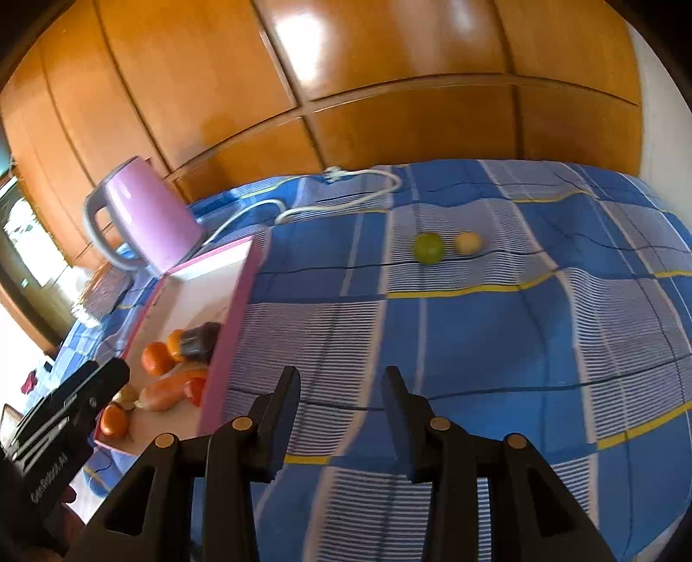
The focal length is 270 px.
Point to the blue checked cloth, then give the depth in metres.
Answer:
(498, 337), 0.176 metres

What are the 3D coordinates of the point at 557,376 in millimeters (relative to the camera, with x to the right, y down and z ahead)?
(151, 52, 134)

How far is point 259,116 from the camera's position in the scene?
407 millimetres

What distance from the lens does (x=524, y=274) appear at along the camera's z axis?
0.205 meters

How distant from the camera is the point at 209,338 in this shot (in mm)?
221

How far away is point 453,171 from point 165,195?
50.3 cm

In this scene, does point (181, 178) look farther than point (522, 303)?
Yes

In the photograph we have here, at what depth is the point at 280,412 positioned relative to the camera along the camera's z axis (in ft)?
0.267

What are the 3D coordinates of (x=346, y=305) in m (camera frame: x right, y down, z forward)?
(0.006, 0.003, 0.252)

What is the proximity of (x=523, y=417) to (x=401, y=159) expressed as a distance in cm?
46.1

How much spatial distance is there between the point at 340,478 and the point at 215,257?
338 mm

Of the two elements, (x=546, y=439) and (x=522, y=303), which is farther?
(x=522, y=303)

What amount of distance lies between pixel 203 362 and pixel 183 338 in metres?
0.032

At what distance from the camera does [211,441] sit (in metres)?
0.064

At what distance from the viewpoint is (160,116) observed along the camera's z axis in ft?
1.292

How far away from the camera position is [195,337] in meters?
0.225
